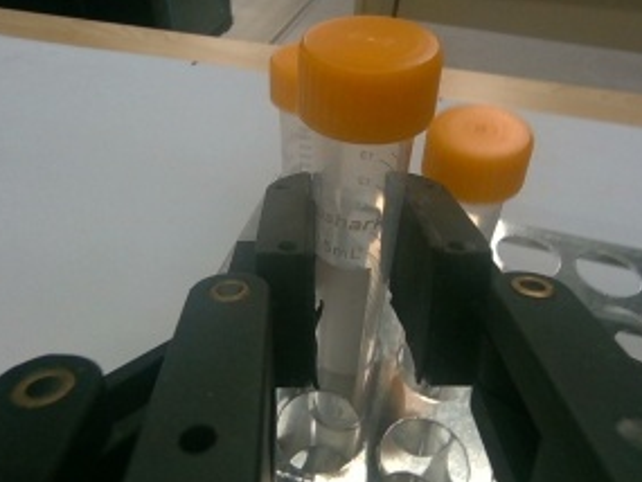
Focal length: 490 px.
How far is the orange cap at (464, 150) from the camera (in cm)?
9.1
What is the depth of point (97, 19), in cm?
138.5
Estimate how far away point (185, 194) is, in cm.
28.0
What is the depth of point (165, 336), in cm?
20.9
